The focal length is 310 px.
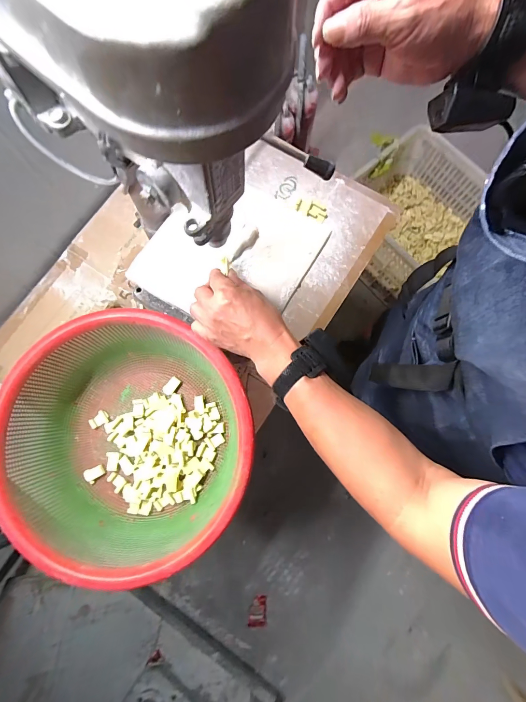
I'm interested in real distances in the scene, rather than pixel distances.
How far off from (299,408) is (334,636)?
3.791 feet

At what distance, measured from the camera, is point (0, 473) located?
0.498 meters

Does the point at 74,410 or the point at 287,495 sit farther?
the point at 287,495

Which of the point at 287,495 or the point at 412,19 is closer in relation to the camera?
the point at 412,19

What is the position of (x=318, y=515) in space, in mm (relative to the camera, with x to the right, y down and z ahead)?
(205, 614, 1169)

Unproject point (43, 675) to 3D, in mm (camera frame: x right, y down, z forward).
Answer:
(-707, 1040, 967)

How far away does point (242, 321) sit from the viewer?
1.157 ft

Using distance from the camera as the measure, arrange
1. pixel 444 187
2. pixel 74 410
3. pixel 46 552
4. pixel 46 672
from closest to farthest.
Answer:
1. pixel 46 552
2. pixel 74 410
3. pixel 46 672
4. pixel 444 187

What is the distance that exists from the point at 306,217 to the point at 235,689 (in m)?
1.459

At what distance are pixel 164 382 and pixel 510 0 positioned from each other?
0.657 meters

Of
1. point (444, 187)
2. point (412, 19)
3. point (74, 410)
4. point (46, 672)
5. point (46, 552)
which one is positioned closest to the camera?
point (412, 19)

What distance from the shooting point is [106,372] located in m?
0.656

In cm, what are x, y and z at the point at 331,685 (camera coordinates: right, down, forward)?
(21.2, 104.3, 97.4)

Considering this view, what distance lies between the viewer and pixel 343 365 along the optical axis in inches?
48.88

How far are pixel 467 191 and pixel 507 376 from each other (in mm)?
1322

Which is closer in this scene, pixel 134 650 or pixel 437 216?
pixel 134 650

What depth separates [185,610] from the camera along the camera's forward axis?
1.058 meters

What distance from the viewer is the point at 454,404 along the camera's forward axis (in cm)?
36.5

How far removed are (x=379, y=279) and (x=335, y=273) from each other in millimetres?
633

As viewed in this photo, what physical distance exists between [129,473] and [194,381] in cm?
22.4

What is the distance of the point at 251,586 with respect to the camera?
42.68 inches

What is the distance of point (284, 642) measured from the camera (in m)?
1.035

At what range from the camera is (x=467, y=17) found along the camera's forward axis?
25.0 cm
